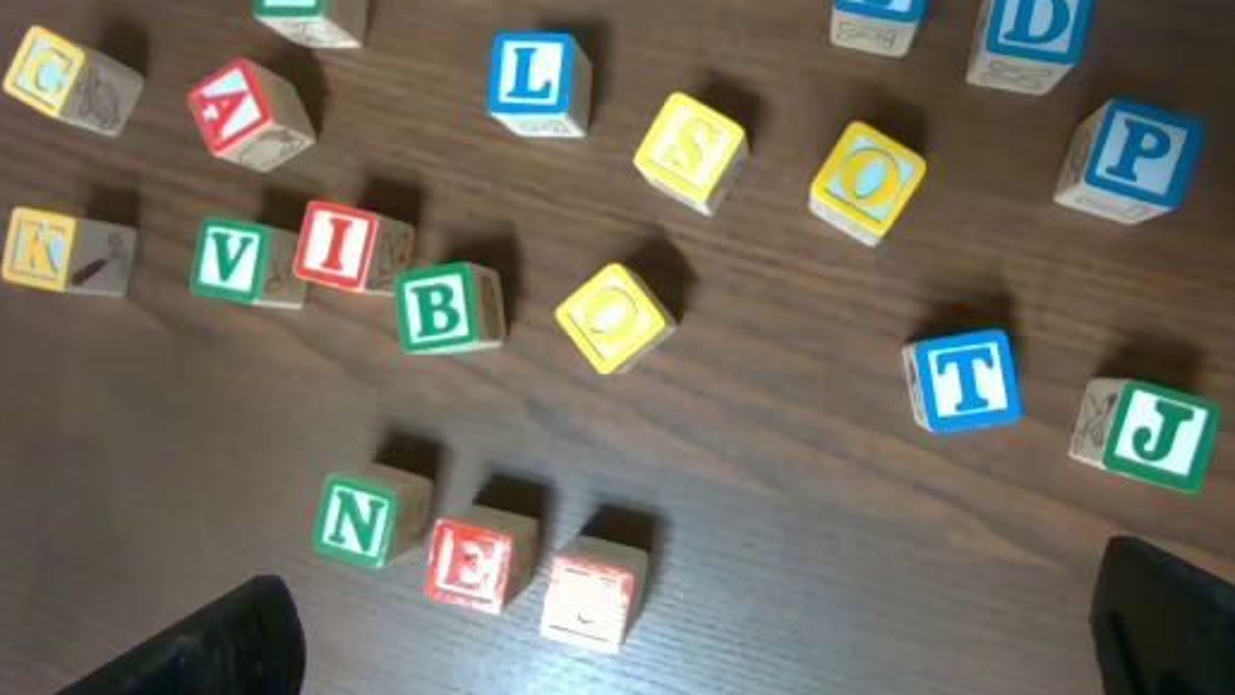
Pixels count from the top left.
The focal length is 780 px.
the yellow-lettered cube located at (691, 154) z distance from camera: 10.7 inches.
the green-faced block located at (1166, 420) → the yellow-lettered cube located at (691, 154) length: 7.0 inches.
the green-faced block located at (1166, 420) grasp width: 1.2 inches.
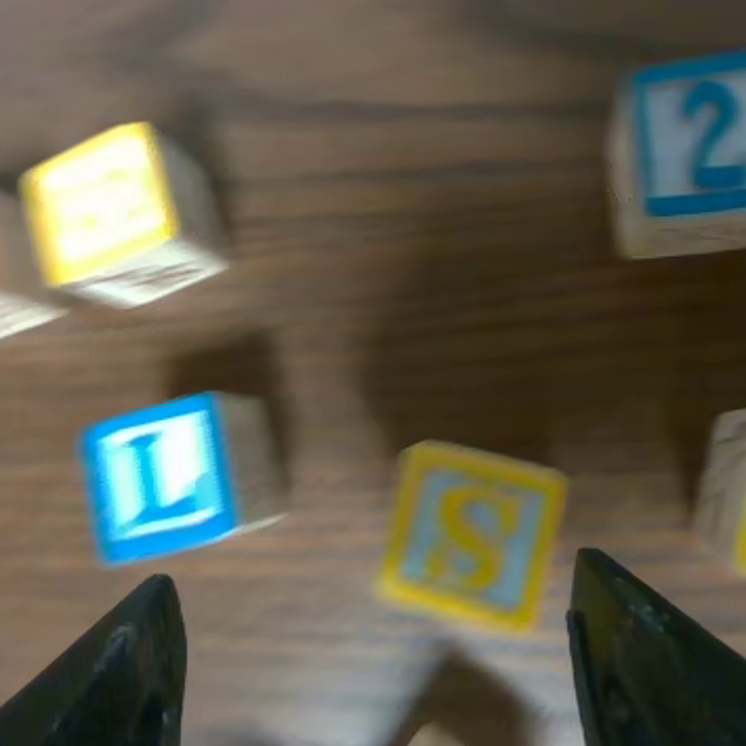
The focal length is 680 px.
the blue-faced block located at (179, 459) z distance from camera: 5.6 inches.
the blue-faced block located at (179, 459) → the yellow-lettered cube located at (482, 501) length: 2.5 inches.
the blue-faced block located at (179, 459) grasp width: 1.6 inches.
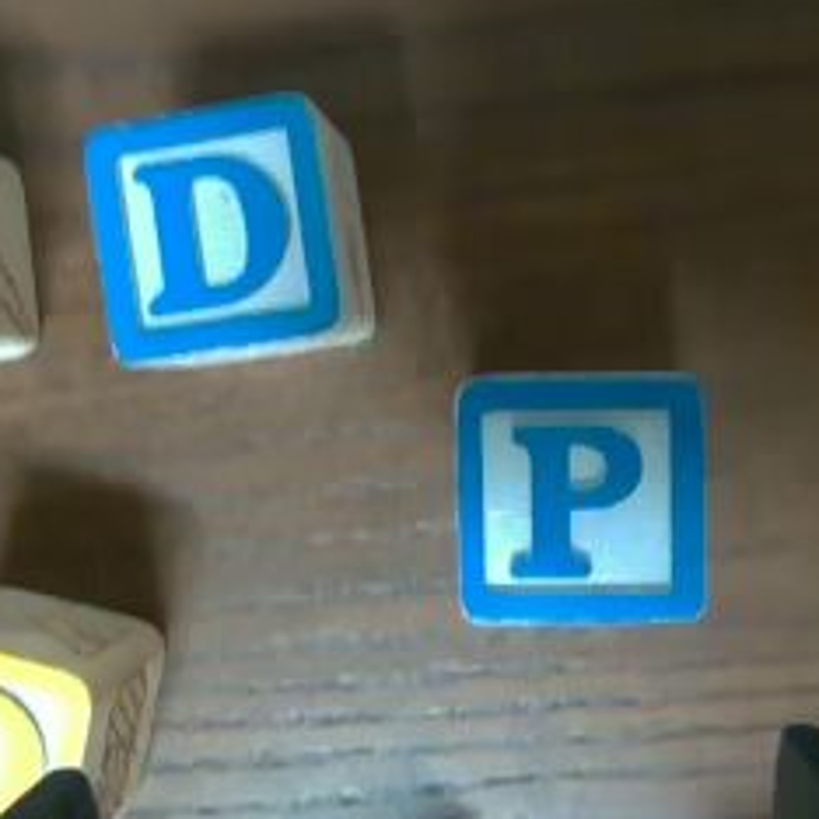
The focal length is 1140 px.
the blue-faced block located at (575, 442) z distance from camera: 5.4 inches.
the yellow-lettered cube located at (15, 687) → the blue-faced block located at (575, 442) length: 3.1 inches.
